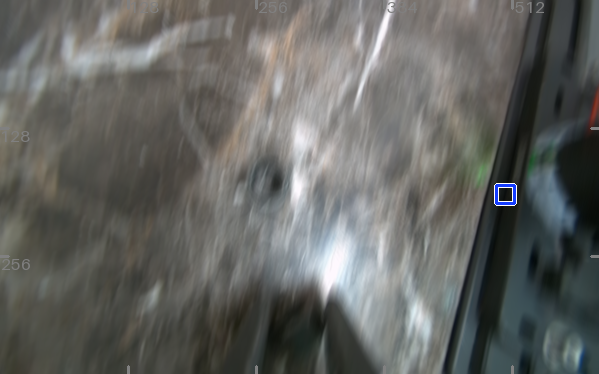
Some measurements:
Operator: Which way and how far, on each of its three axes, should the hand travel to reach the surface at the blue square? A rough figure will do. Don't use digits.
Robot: Right thirteen centimetres; up two centimetres; forward five centimetres
